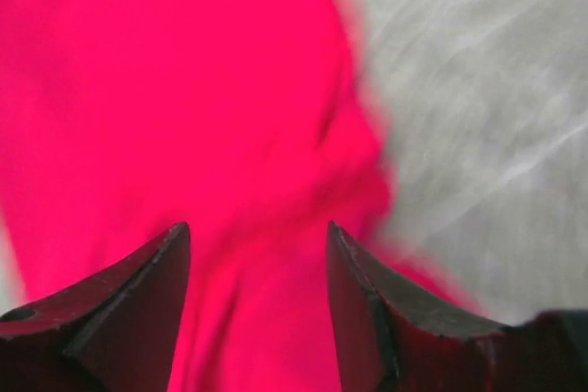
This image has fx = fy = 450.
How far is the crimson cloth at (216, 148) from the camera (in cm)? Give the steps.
Physical size ≈ 24.0 cm
Opposite edges: (4, 225), (357, 99)
Size in the image = √((357 − 4)² + (225 − 99)²) = 375 px
Depth = focal length × physical size / size in the image = 450 × 24.0 / 375 = 28.8 cm
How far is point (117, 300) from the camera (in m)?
0.09
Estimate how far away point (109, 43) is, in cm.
27.5
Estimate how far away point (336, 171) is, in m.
0.27
